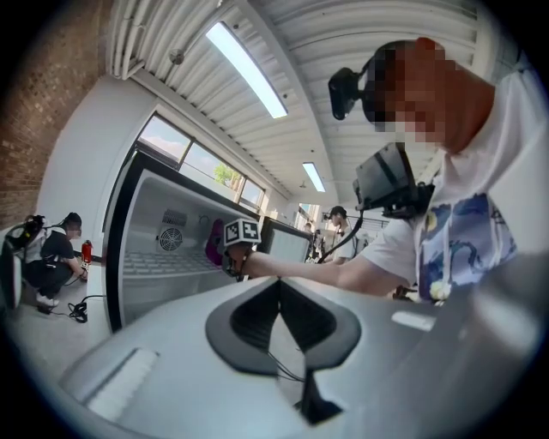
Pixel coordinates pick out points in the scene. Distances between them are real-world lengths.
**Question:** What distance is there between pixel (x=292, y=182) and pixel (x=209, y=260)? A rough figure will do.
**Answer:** About 3.7 m

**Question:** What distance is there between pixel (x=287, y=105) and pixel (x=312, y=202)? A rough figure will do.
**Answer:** About 3.0 m

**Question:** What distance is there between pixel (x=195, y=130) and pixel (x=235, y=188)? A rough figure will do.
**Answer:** About 1.7 m

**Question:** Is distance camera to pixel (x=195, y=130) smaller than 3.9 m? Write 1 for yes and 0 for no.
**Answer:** 1

